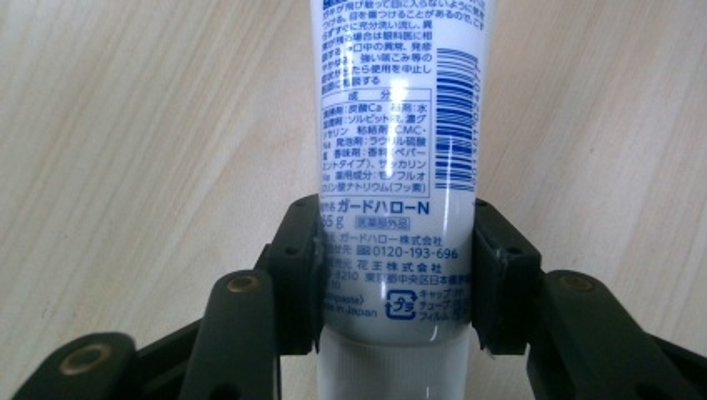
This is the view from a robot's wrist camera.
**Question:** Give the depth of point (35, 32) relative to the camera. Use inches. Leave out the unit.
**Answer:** 5.6

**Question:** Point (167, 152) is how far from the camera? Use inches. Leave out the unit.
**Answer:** 5.6

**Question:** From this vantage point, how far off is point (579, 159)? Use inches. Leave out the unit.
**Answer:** 5.7

